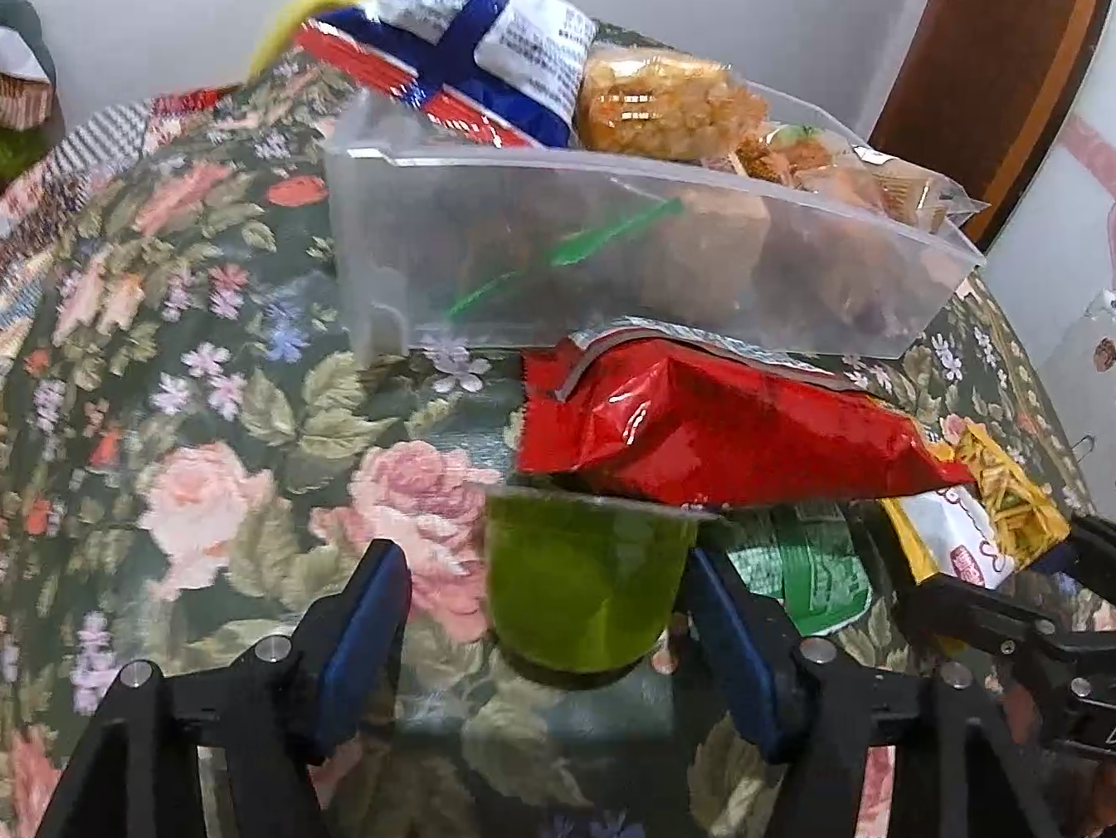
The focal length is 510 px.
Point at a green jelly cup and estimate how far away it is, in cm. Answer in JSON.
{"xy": [584, 594], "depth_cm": 9.6}
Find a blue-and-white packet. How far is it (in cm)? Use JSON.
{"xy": [497, 46], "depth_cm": 11.2}
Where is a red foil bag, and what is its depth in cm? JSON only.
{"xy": [713, 428], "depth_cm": 9.6}
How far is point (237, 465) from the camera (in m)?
0.13
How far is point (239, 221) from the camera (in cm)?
17.7
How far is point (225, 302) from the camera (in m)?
0.16
